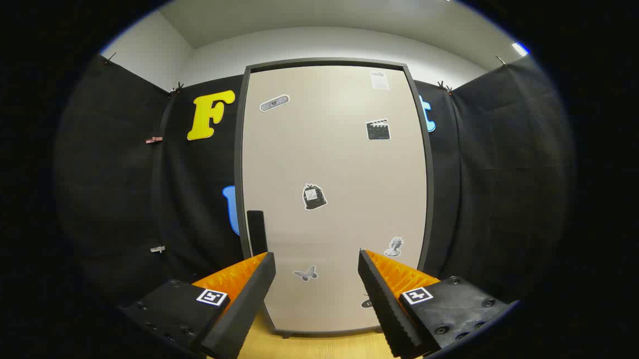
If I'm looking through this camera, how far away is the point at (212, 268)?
~0.786 m

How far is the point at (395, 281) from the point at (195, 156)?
~1.014 m

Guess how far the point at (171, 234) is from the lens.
~0.737 m

